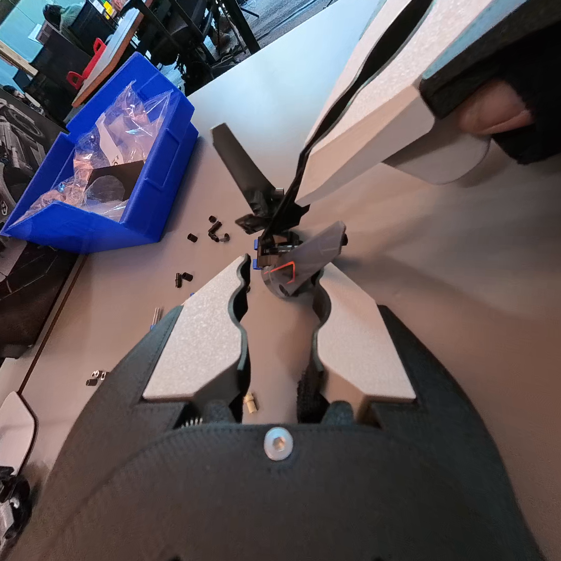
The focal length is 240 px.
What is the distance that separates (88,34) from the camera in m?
2.552

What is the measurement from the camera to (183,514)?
4.0 cm

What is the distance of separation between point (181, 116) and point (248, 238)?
0.735 ft

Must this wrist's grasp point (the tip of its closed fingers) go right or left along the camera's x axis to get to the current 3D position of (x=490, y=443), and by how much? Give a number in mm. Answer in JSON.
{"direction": "right", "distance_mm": 47}

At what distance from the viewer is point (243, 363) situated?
72 millimetres

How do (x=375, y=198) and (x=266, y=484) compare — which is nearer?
(x=266, y=484)

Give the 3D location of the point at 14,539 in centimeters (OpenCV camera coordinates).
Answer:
(-22.7, 22.1, 20.1)

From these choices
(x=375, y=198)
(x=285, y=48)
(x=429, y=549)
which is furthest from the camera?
(x=285, y=48)

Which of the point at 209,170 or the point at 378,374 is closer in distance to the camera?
the point at 378,374

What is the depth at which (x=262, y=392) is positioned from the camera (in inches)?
6.22

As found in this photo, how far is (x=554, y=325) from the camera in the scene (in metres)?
0.099

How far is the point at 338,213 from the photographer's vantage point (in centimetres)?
17.6

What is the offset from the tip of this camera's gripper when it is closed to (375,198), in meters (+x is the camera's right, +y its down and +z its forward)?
(0.066, -0.042, 0.013)

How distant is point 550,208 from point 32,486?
1.657 feet

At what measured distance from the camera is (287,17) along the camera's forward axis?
2106 mm

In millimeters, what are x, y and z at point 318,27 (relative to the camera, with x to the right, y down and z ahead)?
(46, -305, 284)

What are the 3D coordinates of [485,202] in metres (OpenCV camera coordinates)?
(0.112, -0.043, 0.129)

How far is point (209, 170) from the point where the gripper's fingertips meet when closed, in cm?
21.7

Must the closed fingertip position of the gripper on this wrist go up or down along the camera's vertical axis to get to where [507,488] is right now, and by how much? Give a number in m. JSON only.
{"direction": "down", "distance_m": 0.056}

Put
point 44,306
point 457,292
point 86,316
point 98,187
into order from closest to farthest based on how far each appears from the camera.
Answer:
point 457,292, point 98,187, point 86,316, point 44,306

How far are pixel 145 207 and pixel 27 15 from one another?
749.6 cm

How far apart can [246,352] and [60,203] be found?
0.261m

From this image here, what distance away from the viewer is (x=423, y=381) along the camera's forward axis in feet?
0.214

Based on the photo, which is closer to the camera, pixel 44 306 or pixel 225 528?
pixel 225 528

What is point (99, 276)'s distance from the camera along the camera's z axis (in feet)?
1.203

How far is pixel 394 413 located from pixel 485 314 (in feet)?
0.294

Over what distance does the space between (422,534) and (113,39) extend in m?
2.986
